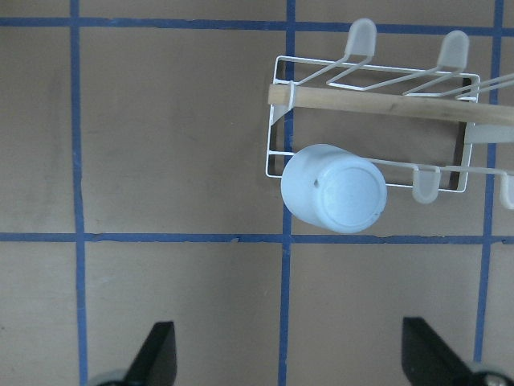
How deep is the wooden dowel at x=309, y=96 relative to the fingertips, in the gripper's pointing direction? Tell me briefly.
0.099 m or so.
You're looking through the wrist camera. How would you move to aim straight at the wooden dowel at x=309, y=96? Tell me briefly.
Roughly 0.021 m right and 0.111 m up.
